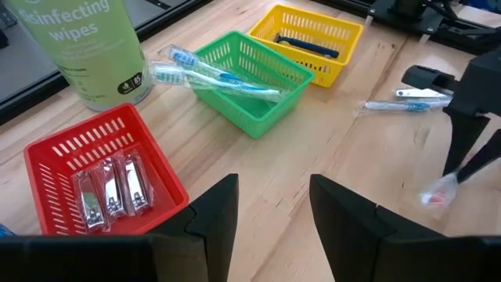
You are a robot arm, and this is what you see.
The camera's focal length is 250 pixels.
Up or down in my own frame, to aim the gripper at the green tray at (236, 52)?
Up
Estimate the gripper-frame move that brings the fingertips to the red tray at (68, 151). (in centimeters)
Left: 21.7 centimeters, down: 4.9 centimeters, forward: 16.4 centimeters
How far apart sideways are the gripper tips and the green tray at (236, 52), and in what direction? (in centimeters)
Left: 3.8 centimeters
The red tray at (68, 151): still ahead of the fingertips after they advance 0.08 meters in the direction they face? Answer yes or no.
Yes
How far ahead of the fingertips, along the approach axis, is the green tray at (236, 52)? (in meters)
0.327 meters
